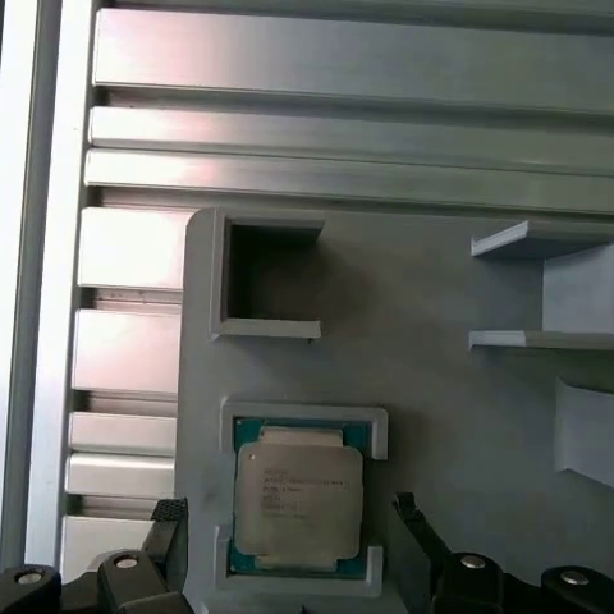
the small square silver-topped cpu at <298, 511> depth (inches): 6.8
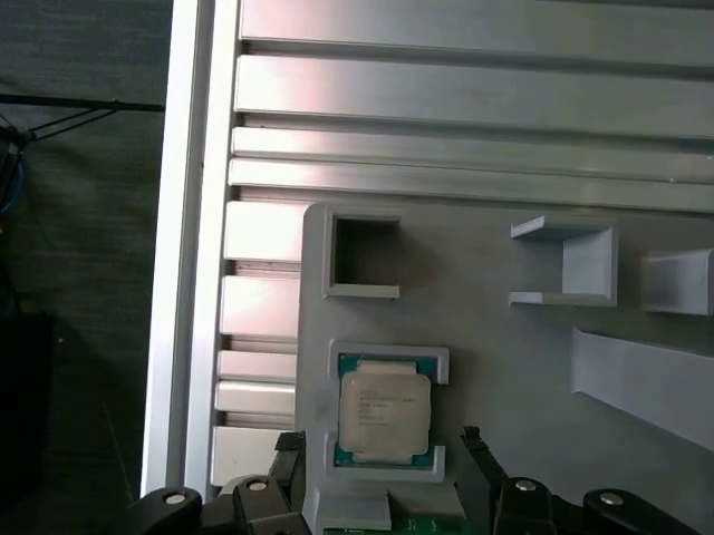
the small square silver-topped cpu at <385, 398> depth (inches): 8.3
